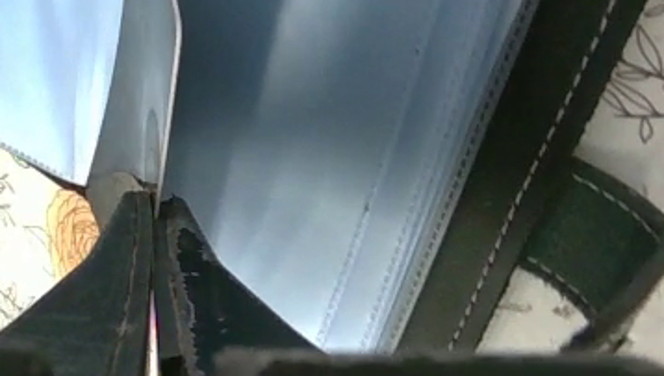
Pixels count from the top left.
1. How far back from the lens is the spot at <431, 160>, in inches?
5.5
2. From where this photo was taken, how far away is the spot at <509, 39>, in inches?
5.1
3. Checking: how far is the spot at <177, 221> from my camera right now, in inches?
5.0
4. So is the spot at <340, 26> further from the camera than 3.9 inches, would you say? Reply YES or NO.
YES.
